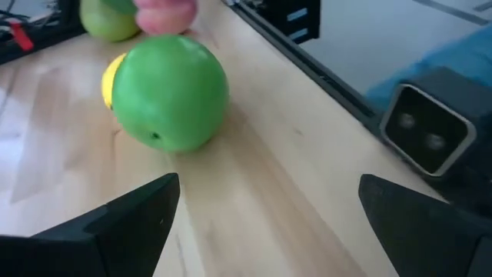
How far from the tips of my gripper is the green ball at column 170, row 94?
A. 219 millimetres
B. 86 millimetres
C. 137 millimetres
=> B.
